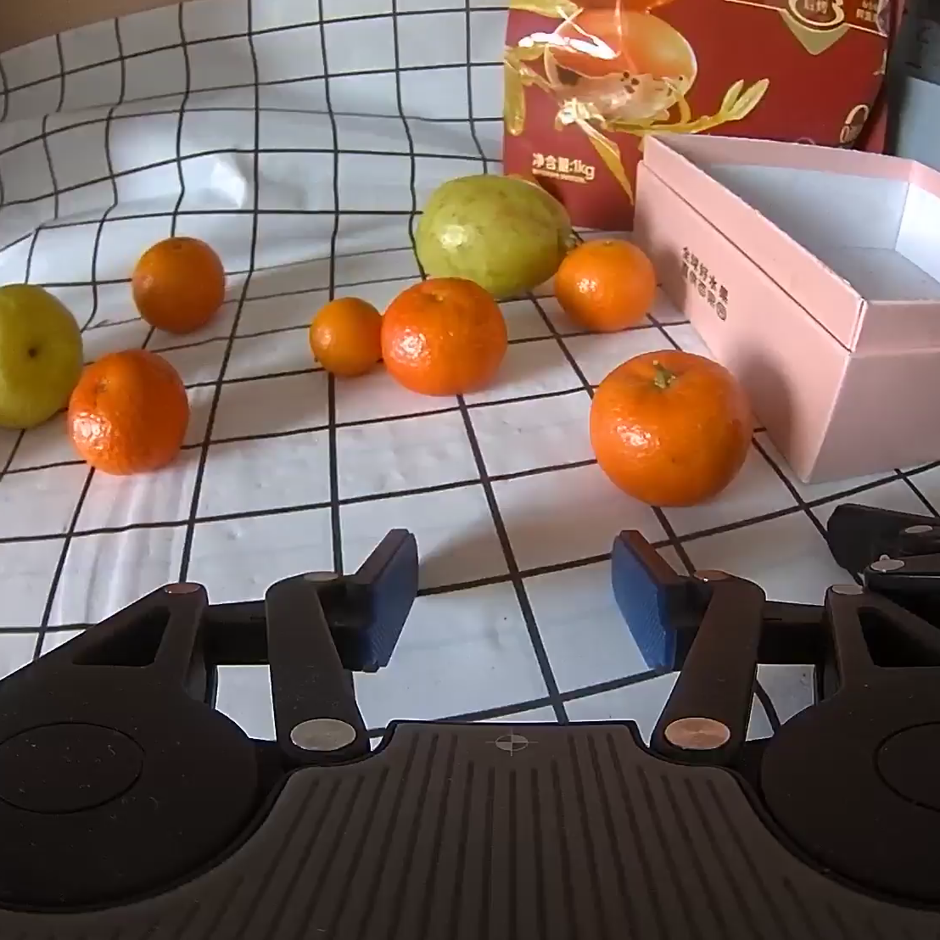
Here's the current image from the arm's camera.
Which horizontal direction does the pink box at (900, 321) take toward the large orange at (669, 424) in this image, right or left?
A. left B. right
A.
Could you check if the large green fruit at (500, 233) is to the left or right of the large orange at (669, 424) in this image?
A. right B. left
B.
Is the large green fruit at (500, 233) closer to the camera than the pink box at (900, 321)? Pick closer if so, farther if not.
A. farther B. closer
A.
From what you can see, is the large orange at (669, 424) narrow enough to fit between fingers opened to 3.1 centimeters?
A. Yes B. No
B.
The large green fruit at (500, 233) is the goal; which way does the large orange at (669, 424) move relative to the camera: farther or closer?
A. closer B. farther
B.
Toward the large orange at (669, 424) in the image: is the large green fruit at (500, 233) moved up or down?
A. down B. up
A.
